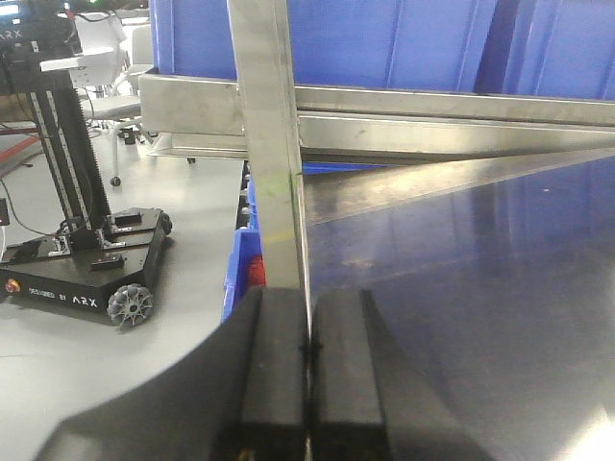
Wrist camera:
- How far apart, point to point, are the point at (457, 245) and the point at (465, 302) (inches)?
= 3.2
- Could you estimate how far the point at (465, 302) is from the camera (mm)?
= 344
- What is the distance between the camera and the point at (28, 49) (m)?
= 1.346
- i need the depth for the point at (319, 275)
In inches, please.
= 15.1
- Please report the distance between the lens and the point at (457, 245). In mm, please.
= 414
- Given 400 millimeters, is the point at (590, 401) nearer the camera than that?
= Yes
